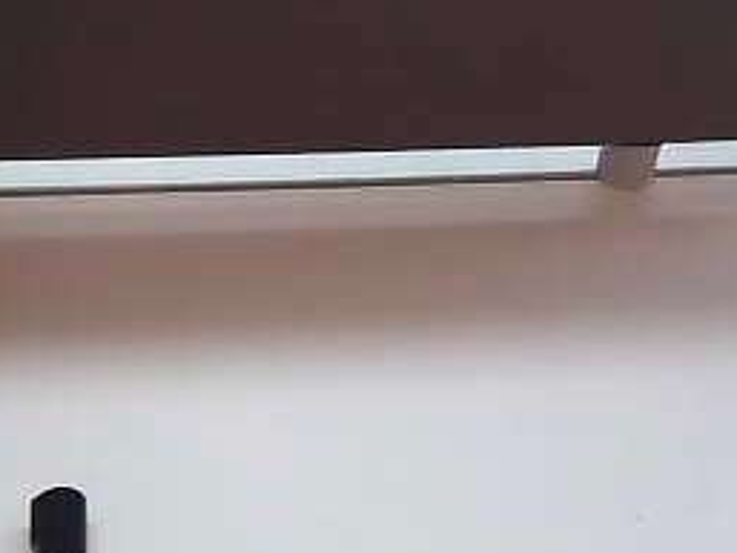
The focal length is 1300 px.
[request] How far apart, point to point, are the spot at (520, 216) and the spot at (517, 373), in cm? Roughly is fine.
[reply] Close to 10 centimeters.
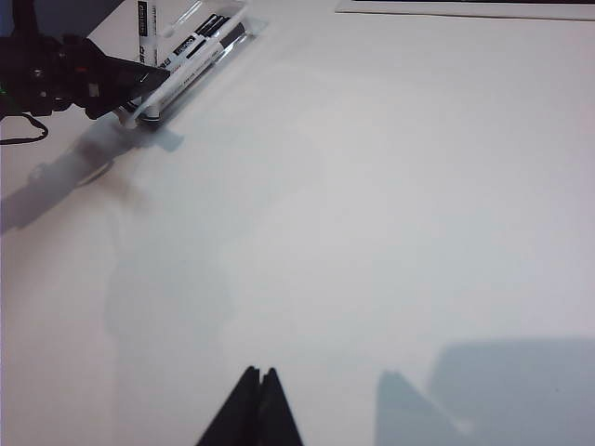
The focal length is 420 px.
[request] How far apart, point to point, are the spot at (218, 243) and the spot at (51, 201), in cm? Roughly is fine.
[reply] Close to 25 centimeters.
